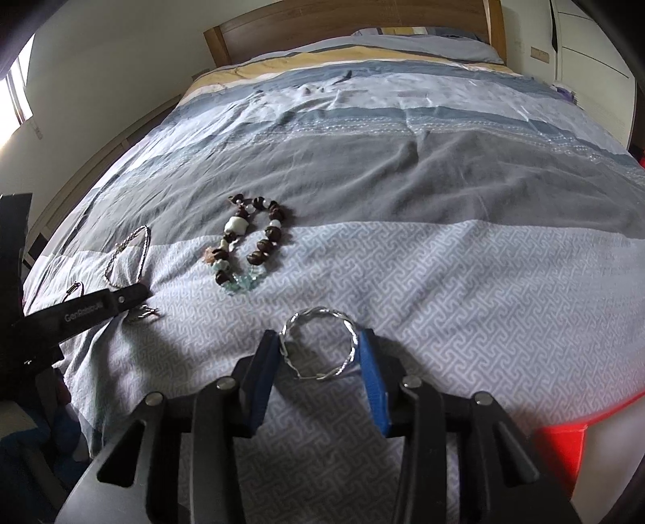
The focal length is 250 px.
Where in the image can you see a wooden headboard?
(343, 15)

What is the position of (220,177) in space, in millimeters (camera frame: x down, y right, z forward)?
(-99, -104, 234)

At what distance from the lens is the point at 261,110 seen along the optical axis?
390 mm

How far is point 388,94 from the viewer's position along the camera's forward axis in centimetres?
33.9

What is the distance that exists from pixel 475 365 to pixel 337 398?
0.208 feet

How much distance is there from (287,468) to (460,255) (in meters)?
0.137

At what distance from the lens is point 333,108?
31.5cm

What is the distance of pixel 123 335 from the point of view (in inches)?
5.44

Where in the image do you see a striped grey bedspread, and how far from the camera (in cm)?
(403, 193), 16.2 cm

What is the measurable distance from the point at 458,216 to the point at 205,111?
2.717ft

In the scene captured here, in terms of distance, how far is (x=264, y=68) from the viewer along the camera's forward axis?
0.841 m

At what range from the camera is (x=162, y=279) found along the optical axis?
0.534 ft

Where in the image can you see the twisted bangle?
(318,343)

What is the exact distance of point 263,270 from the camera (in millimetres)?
146

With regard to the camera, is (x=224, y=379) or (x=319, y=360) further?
(x=319, y=360)

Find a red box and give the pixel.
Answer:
(564, 443)

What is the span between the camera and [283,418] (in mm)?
94

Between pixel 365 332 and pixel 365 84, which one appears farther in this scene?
pixel 365 84

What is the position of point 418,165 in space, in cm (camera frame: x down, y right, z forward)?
(-8.7, 8.2, 18.0)

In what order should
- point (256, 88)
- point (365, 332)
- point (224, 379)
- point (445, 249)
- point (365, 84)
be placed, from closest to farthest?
point (224, 379) → point (365, 332) → point (445, 249) → point (365, 84) → point (256, 88)

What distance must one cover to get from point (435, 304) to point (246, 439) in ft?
0.360
